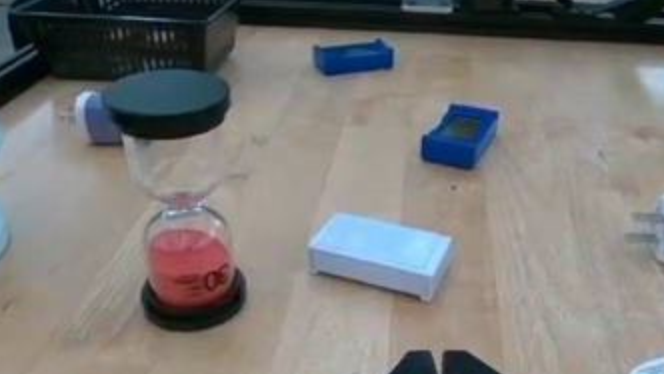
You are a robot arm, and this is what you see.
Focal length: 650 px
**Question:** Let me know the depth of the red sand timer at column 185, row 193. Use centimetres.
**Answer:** about 25.7 centimetres

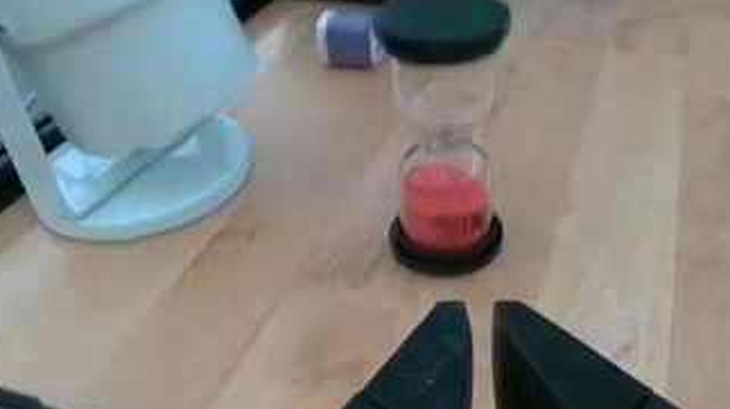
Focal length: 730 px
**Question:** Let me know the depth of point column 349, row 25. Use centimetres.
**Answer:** about 42.9 centimetres

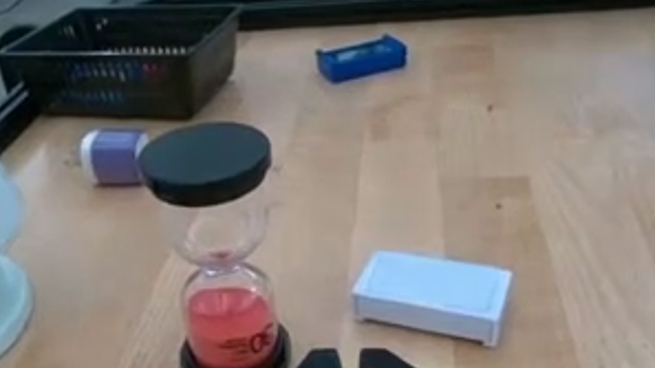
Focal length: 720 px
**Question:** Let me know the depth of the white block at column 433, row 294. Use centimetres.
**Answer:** about 29.5 centimetres

